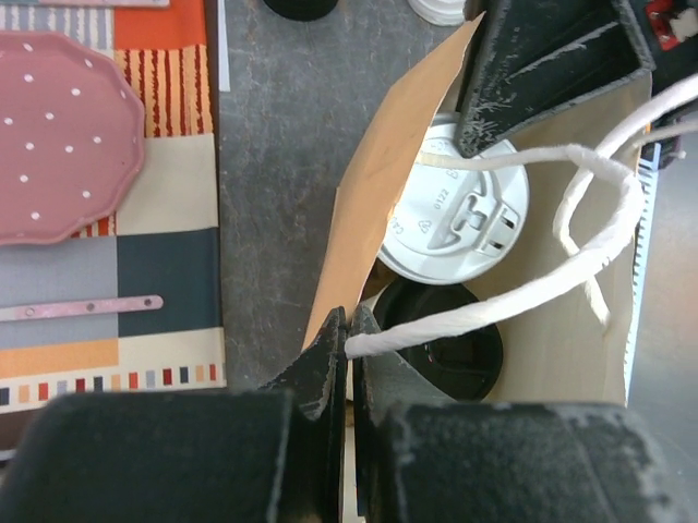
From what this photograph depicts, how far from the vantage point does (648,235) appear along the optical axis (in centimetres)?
48.1

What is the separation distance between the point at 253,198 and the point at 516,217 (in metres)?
0.269

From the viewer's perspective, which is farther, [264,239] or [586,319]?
[264,239]

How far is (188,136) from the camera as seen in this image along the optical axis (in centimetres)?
40.7

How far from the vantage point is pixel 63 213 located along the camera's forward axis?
37.1 centimetres

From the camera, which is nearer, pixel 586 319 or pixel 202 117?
pixel 586 319

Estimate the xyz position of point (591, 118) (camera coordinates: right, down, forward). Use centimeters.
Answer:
(12.1, -7.4, 21.7)

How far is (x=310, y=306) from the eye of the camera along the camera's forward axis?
1.331 ft

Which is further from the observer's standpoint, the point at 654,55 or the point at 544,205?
the point at 544,205

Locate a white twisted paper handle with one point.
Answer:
(589,255)

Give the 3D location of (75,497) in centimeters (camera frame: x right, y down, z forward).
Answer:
(-1.9, 1.6, 2.9)

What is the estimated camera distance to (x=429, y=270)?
0.682ft

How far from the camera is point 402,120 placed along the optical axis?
0.582ft

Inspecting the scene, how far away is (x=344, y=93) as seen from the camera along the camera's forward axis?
1.464 ft

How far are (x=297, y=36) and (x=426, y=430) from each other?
0.490 metres

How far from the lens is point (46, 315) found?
0.357 meters

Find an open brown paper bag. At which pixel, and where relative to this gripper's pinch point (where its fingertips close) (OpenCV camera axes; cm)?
(376, 186), offset (1.0, -4.9, 2.1)

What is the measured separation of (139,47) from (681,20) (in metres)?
0.439

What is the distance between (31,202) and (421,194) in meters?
0.353
